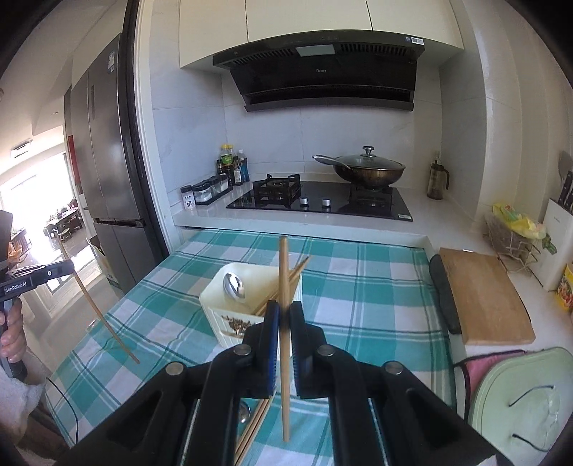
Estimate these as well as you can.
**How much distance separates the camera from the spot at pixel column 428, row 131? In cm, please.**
It's roughly 84.6 cm from the lens.

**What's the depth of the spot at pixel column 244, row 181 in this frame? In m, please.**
The spot at pixel column 244, row 181 sits about 1.267 m away.

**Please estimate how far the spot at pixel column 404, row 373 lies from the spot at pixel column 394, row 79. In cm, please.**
The distance is about 110.0 cm.

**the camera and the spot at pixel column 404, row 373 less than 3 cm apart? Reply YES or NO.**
NO

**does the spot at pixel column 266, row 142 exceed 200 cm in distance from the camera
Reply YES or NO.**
NO

